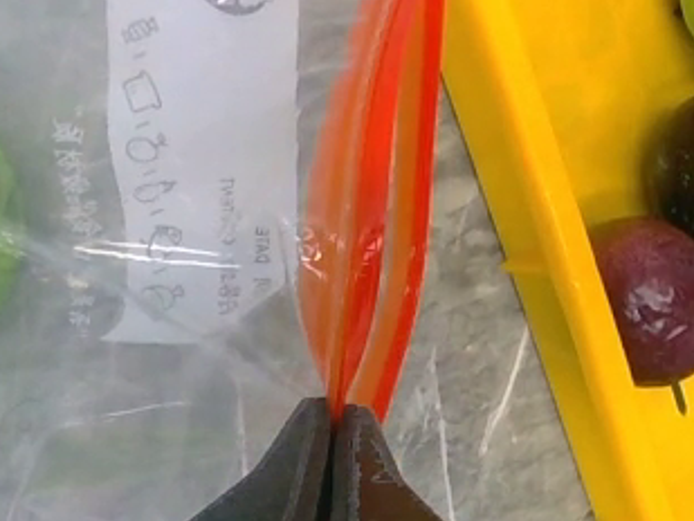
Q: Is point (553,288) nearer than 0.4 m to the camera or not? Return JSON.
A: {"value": true}
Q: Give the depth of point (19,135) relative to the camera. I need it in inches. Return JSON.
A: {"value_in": 10.8}
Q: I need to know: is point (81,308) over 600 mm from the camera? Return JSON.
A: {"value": false}
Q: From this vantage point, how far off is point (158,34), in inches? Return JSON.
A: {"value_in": 11.4}
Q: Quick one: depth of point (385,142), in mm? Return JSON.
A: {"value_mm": 144}
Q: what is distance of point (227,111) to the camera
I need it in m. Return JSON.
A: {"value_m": 0.300}
